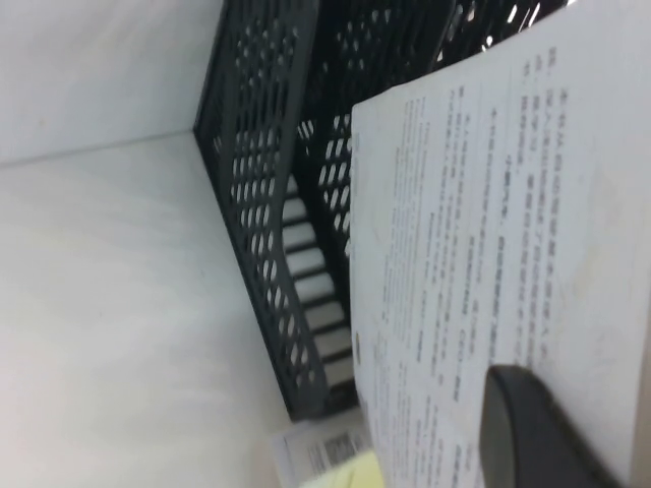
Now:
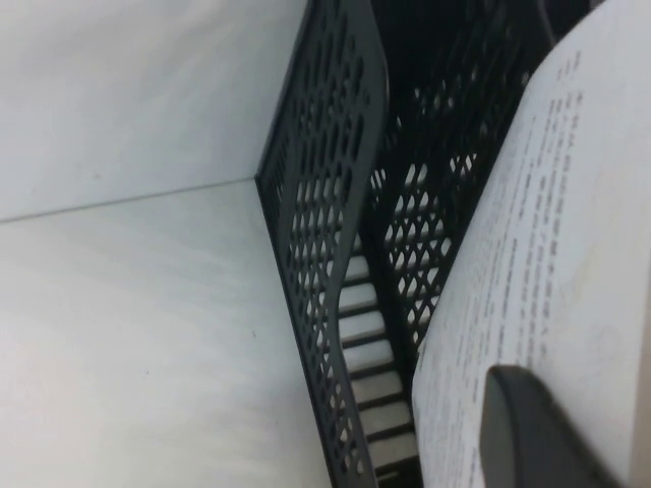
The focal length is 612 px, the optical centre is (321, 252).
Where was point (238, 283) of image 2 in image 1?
[184, 228]
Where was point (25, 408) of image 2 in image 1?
out of view
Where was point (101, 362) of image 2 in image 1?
[55, 305]
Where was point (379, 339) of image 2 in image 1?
[321, 272]
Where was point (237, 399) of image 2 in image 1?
[191, 333]
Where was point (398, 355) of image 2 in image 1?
[338, 285]
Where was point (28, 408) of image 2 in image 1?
out of view
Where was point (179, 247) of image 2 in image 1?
[124, 196]
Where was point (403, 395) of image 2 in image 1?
[345, 322]
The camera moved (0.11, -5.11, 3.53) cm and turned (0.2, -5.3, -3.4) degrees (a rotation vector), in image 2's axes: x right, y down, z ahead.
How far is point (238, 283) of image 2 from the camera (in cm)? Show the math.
Same point in image 1: (184, 228)
Lens distortion: small
Without the rotation = (184, 228) rotated by (-0.2, 5.3, 3.4) degrees = (244, 224)
Shift in y = 224 - 283 = -59 px
Pixels from centre = 224 - 252 = -28 px
Depth = (focal length × move down - pixels from centre × move ahead) / shift = (612 × (-5.11) - (-28) × 3.53) / (-59) = (-3127.32 - (-98.84)) / (-59) = -3028.48 / (-59) = 51.3 cm
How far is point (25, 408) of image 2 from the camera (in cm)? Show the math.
Same point in image 1: out of view, so can't triangulate
Estimated depth ≈ 44.0 cm
